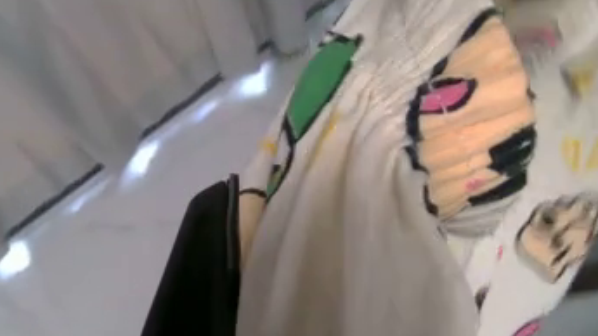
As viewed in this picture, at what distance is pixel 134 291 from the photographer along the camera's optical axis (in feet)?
4.147

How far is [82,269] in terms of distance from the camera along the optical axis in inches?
51.75

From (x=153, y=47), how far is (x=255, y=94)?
0.958 feet

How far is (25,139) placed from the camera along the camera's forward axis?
1.290 meters

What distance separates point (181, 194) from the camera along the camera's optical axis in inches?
54.42

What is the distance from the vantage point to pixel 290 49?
1528 mm

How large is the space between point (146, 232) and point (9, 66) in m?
0.487

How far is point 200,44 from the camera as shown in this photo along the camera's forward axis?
144.7 centimetres

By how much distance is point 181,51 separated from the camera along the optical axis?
143.1 cm

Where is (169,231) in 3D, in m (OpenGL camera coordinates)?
(-0.313, -0.152, -1.332)

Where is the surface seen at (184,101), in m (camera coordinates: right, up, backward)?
(-0.306, 0.176, -1.502)

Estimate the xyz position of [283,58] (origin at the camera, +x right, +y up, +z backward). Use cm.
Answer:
(-4.8, 28.8, -154.6)

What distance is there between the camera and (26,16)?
3.701 feet

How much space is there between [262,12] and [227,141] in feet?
1.071

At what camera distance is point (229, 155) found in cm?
142.4

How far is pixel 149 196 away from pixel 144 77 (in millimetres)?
300
